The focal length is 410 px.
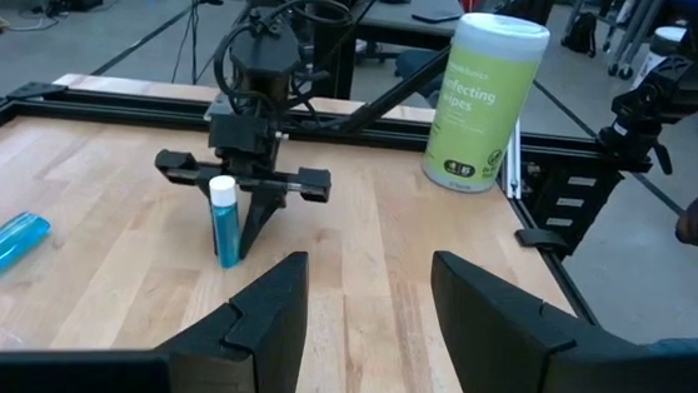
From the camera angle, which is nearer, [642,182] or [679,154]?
[642,182]

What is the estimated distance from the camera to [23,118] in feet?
1.929

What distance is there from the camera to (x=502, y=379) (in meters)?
0.072

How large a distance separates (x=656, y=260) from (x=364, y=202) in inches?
80.67

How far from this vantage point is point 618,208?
231.7cm

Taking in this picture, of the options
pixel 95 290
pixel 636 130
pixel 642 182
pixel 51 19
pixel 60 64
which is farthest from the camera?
pixel 51 19

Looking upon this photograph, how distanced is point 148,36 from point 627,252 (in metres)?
3.999

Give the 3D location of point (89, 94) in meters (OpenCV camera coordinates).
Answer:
(-0.428, -0.168, 0.645)

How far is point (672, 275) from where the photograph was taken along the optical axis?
1.889m

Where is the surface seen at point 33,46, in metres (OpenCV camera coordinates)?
(-2.577, -1.220, 3.157)

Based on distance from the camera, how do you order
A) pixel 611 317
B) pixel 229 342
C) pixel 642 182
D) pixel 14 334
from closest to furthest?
pixel 229 342
pixel 14 334
pixel 611 317
pixel 642 182

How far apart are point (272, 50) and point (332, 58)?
0.822m

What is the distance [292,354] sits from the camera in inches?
3.26

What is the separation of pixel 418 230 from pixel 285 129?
0.896ft

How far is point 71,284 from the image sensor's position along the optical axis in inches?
14.15

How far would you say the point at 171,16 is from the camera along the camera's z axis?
431.6cm

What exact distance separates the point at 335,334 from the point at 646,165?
2.067 feet

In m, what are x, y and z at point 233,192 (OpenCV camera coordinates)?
(-0.105, -0.004, 0.361)

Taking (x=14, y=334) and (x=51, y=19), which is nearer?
(x=14, y=334)

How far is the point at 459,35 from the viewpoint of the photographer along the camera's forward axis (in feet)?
1.641

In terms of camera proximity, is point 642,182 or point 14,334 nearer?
point 14,334

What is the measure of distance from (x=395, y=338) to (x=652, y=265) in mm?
2092

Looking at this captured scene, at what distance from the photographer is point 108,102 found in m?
0.637
